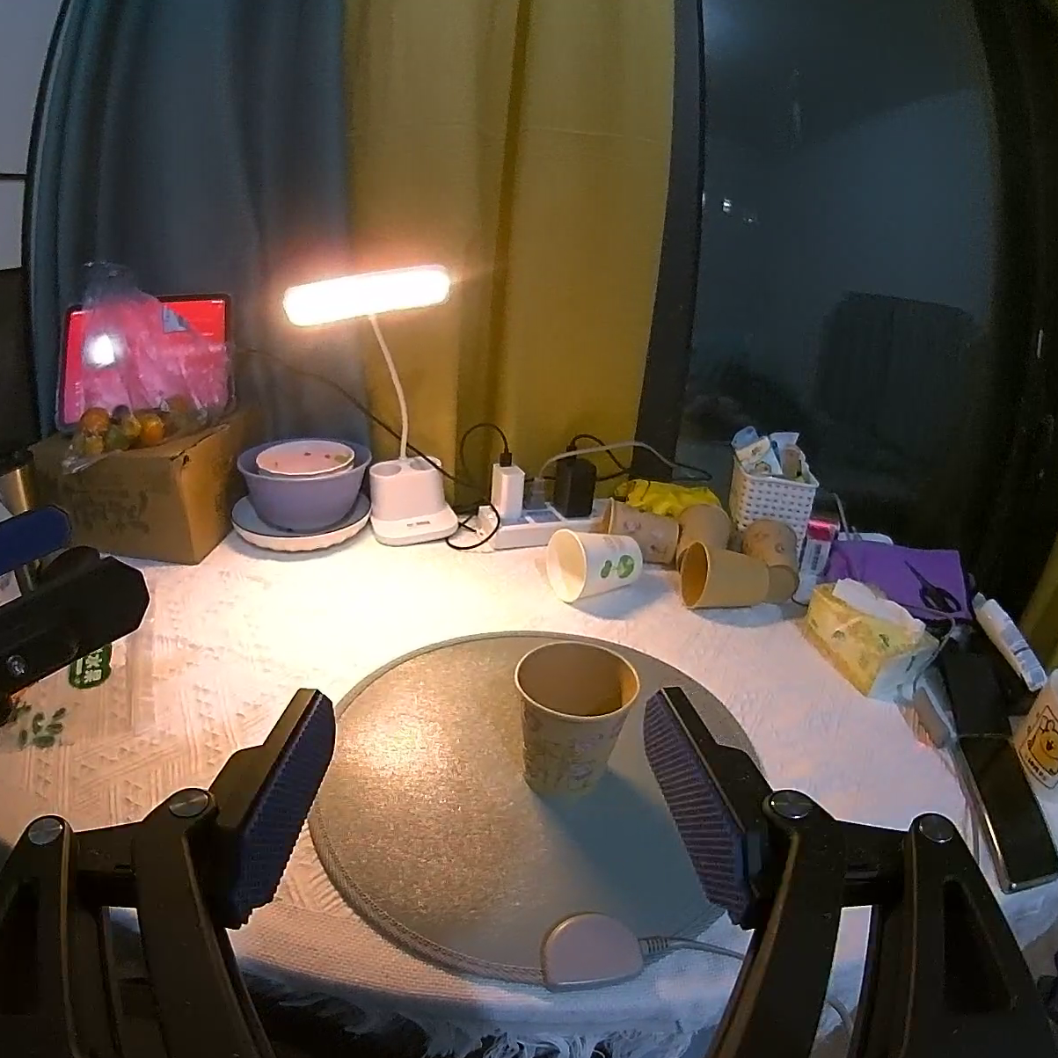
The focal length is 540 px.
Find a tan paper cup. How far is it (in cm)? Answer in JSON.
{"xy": [576, 691], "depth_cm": 33.6}
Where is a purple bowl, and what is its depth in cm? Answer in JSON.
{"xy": [288, 501], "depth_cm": 58.4}
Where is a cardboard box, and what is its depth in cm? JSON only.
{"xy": [161, 501], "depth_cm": 50.9}
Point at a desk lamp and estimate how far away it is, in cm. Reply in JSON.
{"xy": [405, 489], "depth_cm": 65.5}
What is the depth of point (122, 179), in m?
0.479
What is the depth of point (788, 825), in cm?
6.6
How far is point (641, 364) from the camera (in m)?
0.625
